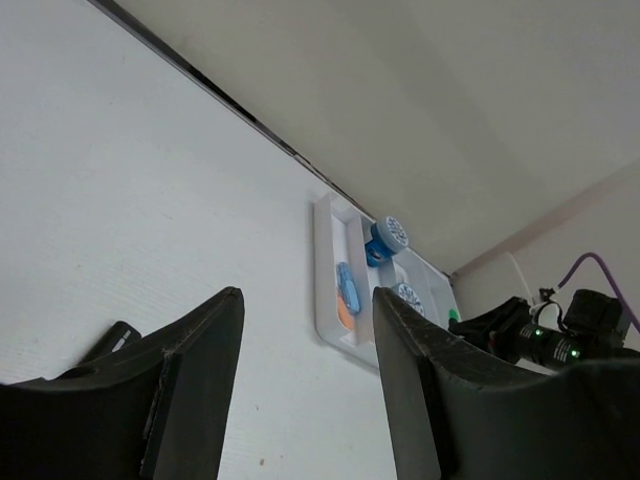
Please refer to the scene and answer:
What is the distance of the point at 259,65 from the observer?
2.105 feet

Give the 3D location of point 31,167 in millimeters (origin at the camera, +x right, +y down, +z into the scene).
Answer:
(-240, -61, 342)

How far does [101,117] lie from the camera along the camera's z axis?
17.00 inches

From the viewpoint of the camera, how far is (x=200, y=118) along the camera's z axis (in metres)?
0.570

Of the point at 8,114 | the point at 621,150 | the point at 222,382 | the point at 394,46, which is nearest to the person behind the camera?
the point at 222,382

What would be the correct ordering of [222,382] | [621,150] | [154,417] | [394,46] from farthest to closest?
[621,150]
[394,46]
[222,382]
[154,417]

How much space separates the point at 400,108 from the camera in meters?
0.710

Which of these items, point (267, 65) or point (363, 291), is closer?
point (363, 291)

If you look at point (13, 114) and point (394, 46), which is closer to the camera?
point (13, 114)

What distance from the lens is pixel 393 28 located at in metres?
0.610

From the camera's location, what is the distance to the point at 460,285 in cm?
105.6

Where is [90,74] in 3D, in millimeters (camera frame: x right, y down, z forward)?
(-253, -182, 455)

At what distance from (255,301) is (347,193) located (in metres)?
0.444

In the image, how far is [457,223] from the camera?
3.068ft

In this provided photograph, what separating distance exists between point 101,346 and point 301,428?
0.210m

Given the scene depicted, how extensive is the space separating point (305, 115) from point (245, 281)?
366 mm

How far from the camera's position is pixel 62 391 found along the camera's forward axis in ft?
0.155

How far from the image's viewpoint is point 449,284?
0.969 m

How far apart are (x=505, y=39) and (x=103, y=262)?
64.0 cm

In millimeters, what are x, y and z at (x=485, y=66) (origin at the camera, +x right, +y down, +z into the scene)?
(268, -280, 662)

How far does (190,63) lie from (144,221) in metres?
0.346
